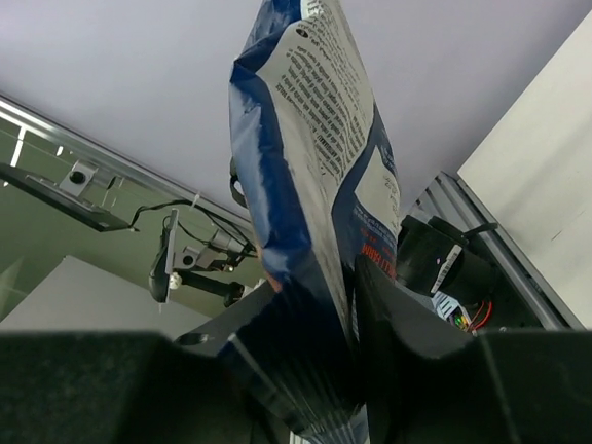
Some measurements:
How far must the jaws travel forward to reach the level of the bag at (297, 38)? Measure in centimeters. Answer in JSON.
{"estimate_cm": 2.4}
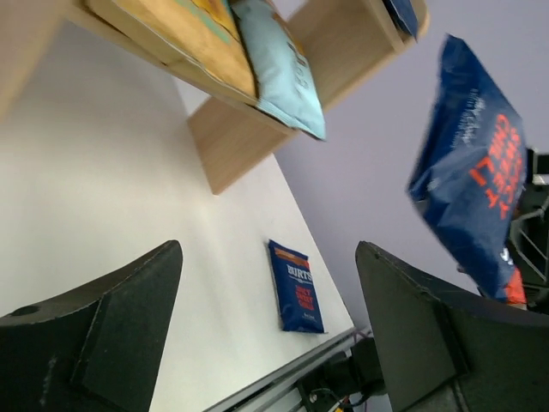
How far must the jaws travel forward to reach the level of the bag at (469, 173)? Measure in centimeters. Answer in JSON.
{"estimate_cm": 7.0}
